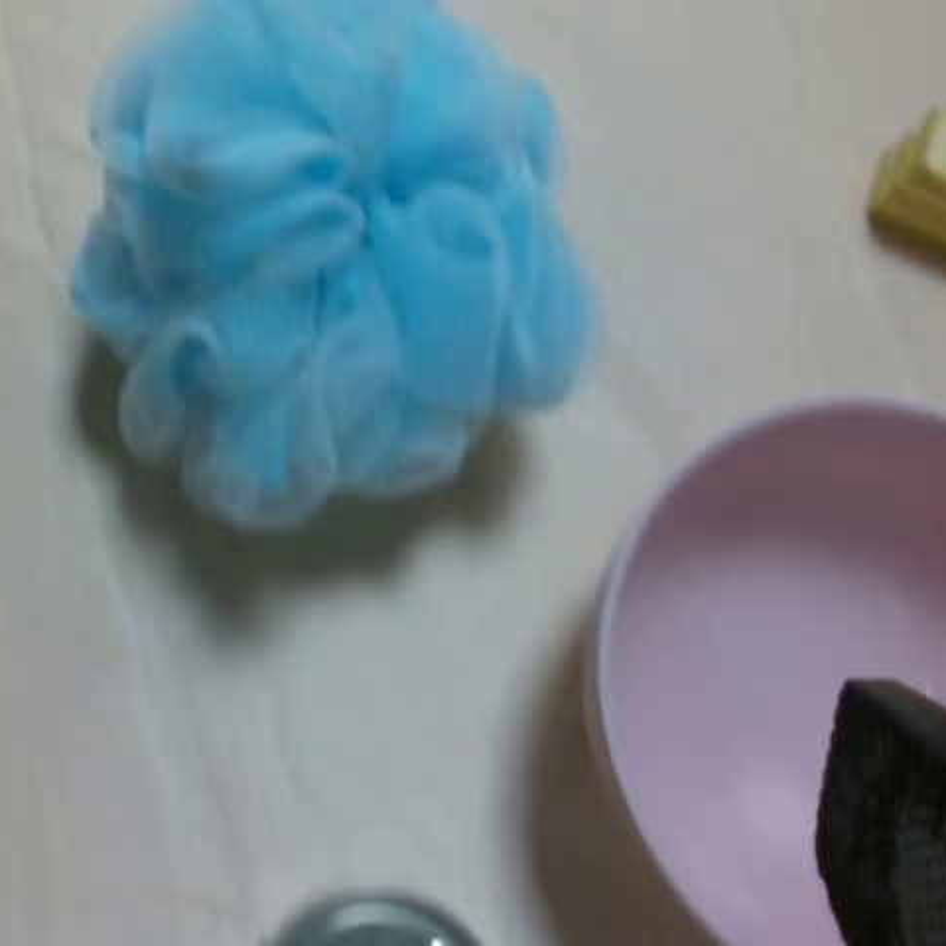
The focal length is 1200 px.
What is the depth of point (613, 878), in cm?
34.1
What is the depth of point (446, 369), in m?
0.288
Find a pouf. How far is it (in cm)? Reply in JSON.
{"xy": [328, 245], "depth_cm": 26.6}
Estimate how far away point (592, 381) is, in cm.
37.6
